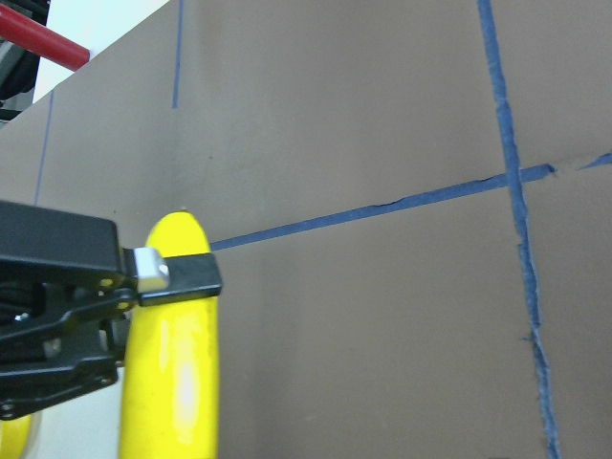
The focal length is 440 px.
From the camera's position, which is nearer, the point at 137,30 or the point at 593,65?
the point at 593,65

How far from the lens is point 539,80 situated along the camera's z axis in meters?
0.32

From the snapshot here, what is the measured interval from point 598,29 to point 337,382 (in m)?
0.32

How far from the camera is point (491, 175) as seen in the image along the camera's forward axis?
323mm

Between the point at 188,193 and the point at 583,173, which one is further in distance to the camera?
the point at 188,193

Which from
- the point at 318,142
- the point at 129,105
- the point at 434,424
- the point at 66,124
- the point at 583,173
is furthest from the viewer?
the point at 66,124

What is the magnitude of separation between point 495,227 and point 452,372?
0.11 m

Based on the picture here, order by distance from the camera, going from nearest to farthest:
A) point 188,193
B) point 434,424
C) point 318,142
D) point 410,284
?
point 434,424, point 410,284, point 318,142, point 188,193

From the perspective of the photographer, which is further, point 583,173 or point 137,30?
point 137,30

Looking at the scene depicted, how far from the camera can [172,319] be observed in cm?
17.9

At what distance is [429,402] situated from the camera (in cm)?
31.8

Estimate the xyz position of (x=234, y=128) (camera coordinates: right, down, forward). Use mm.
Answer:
(-83, -114, 509)

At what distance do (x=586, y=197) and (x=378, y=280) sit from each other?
157 mm

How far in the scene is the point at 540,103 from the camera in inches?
12.31

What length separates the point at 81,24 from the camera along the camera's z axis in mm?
1102

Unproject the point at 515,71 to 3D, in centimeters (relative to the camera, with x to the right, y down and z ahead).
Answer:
(15.5, -11.6, 32.7)

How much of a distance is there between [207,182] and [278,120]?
0.12m

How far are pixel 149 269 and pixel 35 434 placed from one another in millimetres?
634

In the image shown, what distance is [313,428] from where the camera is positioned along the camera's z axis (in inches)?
14.58

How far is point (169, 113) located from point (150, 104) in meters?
0.06

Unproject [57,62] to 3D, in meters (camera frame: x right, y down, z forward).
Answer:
(-0.576, -0.382, 1.018)

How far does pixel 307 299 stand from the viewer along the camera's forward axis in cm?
40.0

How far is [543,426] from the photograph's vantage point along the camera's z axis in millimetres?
274
